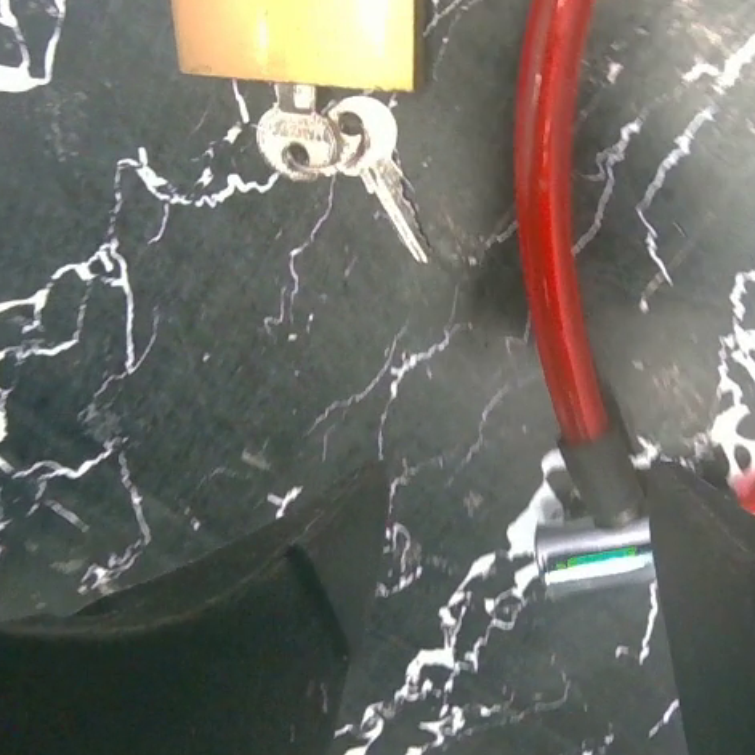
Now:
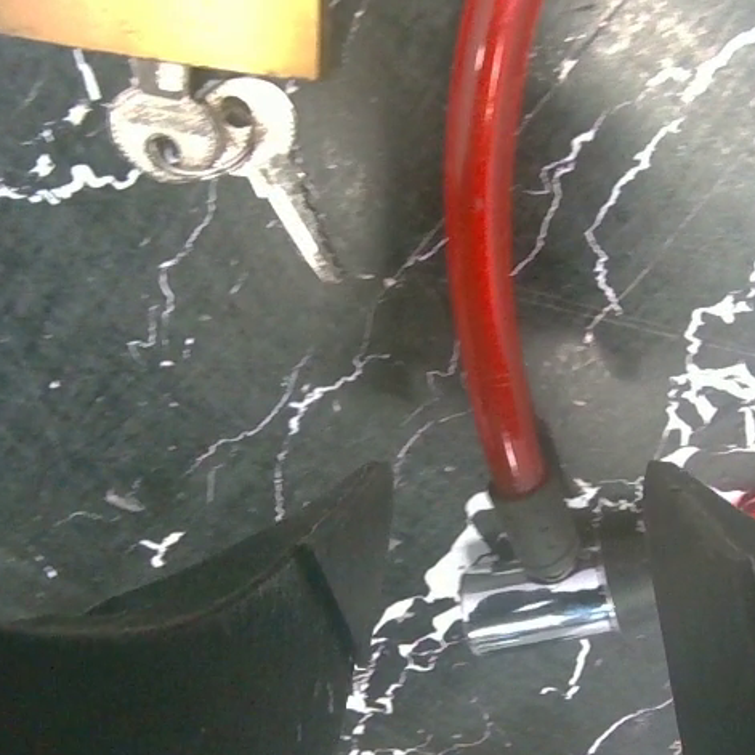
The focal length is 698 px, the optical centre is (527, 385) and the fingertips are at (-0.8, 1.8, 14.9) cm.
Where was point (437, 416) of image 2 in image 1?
[515, 380]
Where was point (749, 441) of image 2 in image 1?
out of view
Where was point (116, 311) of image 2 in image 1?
[255, 293]
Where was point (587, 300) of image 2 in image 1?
[641, 271]
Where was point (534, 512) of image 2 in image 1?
[600, 468]
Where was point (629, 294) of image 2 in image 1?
[678, 263]
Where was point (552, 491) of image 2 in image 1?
[615, 448]
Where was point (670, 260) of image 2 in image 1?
[713, 232]
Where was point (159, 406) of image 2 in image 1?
[285, 374]
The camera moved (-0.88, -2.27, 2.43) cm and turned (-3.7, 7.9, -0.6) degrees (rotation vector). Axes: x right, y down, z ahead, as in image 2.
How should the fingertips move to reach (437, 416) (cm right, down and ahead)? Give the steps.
Same point in image 1: (515, 380)
Lens distortion: small
Without the rotation = (515, 380) rotated by (3.7, -7.9, 0.6) degrees = (418, 334)
Parallax in y = 334 − 416 = -82 px
Pixels from centre = 334 − 385 = -51 px
Depth = (focal length × move down − pixels from centre × move ahead) / parallax = (698 × (-2.27) − (-51) × 2.43) / (-82) = (-1584.46 − (-123.93)) / (-82) = -1460.53 / (-82) = 17.8 cm
Right of the camera = (x − centre x) × depth / focal length = (437 − 527) × 17.8 / 698 = -2.3 cm
Down from the camera = (y − centre y) × depth / focal length = (416 − 385) × 17.8 / 698 = 0.8 cm
From the fingertips = (right, down, depth) − fingertips = (-2.3, 0.8, 17.8) − (-0.8, 1.8, 14.9) = (-1.5, -1.0, 2.9) cm
Between the fingers? no
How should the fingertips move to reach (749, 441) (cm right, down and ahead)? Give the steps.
Same point in image 1: out of view, so can't triangulate
Depth by eye ≈ 18.1 cm
Right of the camera = (x − centre x) × depth / focal length = (749 − 527) × 18.1 / 698 = 5.8 cm
Down from the camera = (y − centre y) × depth / focal length = (441 − 385) × 18.1 / 698 = 1.5 cm
From the fingertips = (right, down, depth) − fingertips = (5.8, 1.5, 18.1) − (-0.8, 1.8, 14.9) = (6.6, -0.3, 3.2) cm
Between the fingers? no
